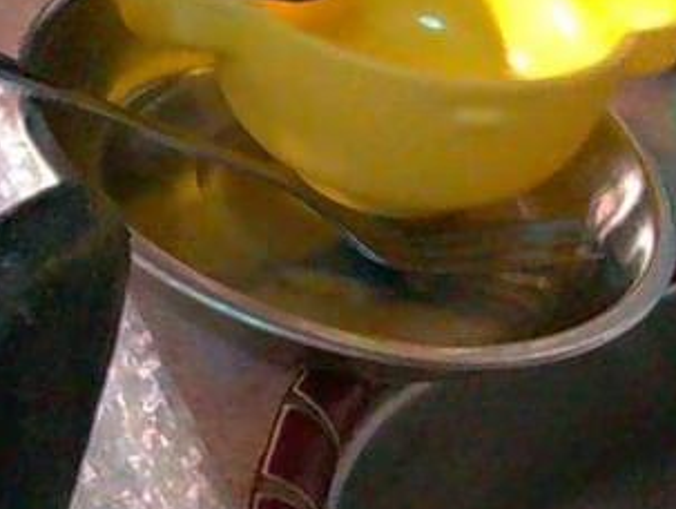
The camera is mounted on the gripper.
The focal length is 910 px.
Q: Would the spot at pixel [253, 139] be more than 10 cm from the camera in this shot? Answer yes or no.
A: yes
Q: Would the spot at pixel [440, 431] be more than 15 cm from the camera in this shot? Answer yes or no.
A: yes
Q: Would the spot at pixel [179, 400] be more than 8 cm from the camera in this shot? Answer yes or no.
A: yes
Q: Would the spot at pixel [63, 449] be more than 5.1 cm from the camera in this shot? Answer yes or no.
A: yes
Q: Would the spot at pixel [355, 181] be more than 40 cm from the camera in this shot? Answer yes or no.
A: no
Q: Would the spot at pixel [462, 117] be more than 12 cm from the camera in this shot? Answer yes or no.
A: yes
